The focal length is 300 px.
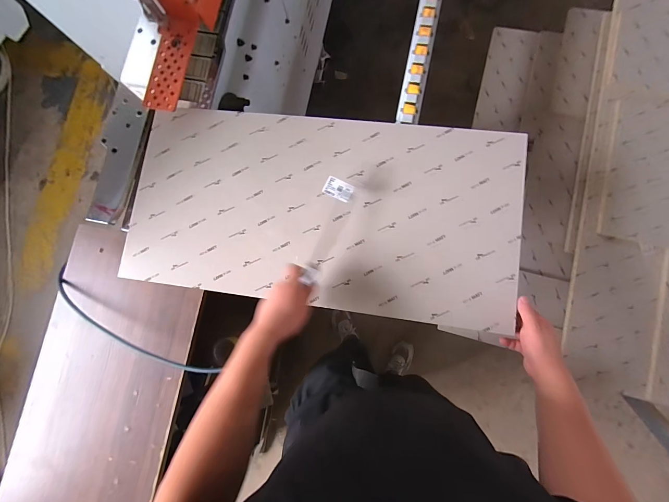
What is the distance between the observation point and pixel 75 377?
0.68m

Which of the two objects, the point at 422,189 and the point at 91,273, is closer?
the point at 422,189

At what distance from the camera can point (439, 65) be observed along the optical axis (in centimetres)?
170.8

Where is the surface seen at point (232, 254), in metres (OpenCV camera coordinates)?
(-0.223, 0.007, 0.653)

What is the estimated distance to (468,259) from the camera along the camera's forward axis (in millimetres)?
598

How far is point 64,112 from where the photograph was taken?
1799 millimetres

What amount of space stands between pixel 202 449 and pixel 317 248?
38.2 cm

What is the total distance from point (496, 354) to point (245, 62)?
153.6 centimetres

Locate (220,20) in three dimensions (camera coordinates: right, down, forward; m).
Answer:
(-0.280, -0.566, 0.733)

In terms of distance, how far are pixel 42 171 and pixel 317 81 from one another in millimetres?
1710

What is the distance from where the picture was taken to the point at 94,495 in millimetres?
638

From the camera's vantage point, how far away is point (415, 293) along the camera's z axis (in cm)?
59.9

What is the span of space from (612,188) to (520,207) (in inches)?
20.81

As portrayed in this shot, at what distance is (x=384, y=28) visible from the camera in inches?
63.13

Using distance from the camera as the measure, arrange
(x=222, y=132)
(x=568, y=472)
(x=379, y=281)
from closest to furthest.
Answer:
(x=568, y=472) < (x=379, y=281) < (x=222, y=132)

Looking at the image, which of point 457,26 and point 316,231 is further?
point 457,26

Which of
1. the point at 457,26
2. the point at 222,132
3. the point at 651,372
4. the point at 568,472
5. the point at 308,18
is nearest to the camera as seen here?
the point at 568,472

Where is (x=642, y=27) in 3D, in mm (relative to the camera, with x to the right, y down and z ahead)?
(931, -675, 905)

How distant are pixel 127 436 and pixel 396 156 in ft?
2.73

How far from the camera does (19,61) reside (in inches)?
69.62

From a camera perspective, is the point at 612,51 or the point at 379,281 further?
the point at 612,51

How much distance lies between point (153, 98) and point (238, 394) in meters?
0.65

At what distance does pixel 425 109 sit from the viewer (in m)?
1.65
